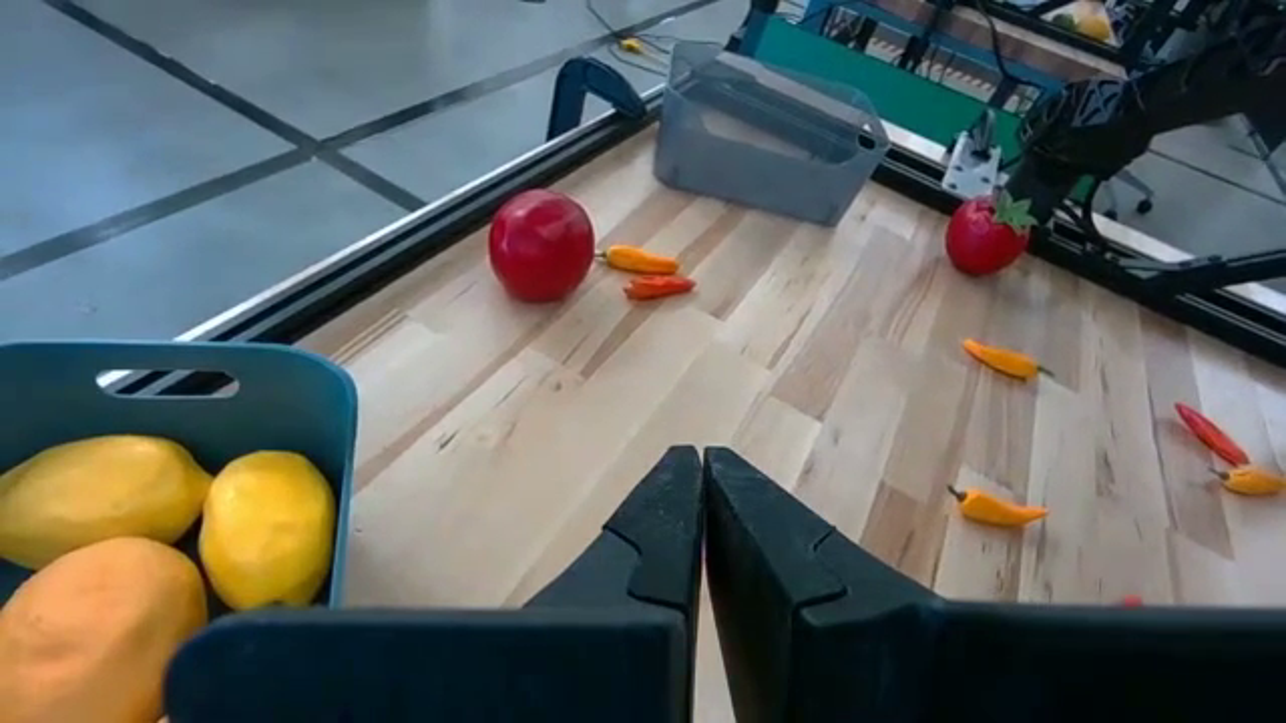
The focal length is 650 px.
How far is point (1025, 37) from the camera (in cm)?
139.3
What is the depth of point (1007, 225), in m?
0.549
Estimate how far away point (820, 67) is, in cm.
156.6
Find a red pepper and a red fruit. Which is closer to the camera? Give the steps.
Red pepper: pixel (1216, 440), depth ≈ 47.7 cm
Red fruit: pixel (543, 229), depth ≈ 39.8 cm
Depths: 39.8 < 47.7
Closer: red fruit
